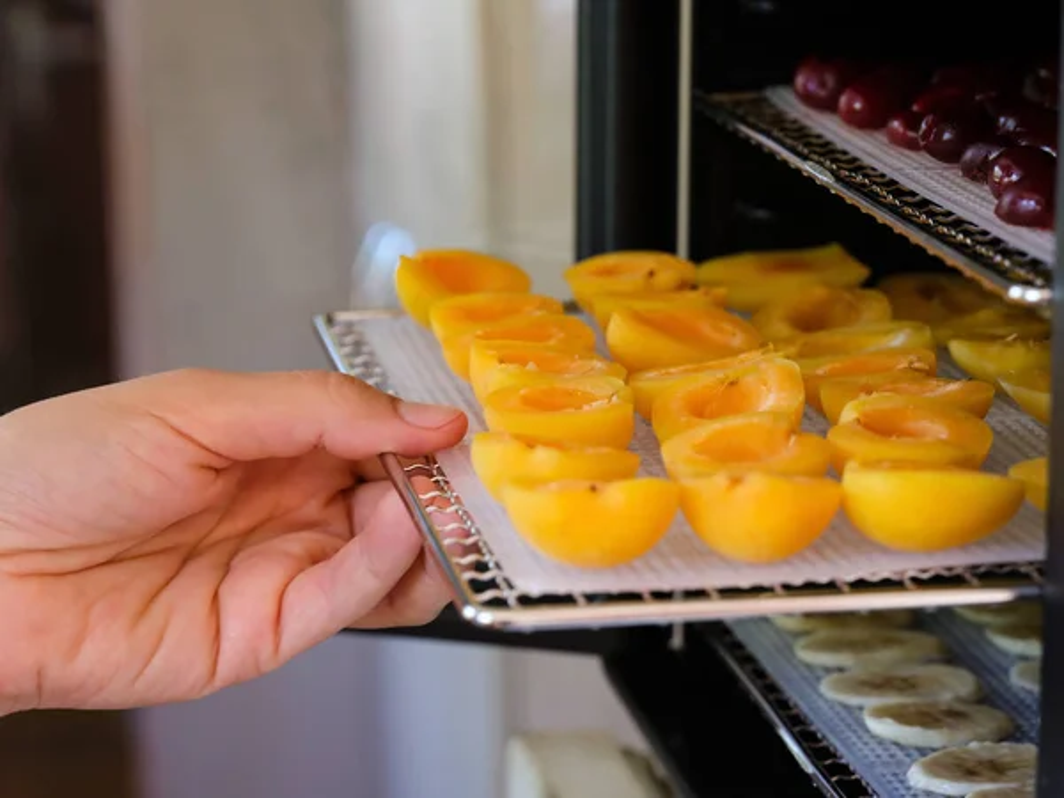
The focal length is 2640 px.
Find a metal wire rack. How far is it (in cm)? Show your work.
Position in the image: (623, 609)
Endpoints: (389, 476), (1032, 593)
Span in pixels = sqrt((1032 - 389)^2 + (593 - 476)^2) = 654 px
Real span: about 17.4 cm
Distance = focal length * real span / span in pixels = 2640 * 17.4 / 654 = 70.2 cm
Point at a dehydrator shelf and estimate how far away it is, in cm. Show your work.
Position in the image: (639, 587)
Endpoints: (320, 337), (1032, 593)
Span in pixels = sqrt((1032 - 320)^2 + (593 - 337)^2) = 757 px
Real span: about 20.5 cm
Distance = focal length * real span / span in pixels = 2640 * 20.5 / 757 = 71.5 cm
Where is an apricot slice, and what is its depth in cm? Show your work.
Position in the image: (928, 504)
Endpoints: (843, 500), (1018, 508)
Span in pixels = sqrt((1018 - 843)^2 + (508 - 500)^2) = 175 px
Real span: about 4.7 cm
Distance = focal length * real span / span in pixels = 2640 * 4.7 / 175 = 70.9 cm
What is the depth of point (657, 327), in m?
0.882
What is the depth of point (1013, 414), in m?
0.827
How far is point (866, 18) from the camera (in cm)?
100.3
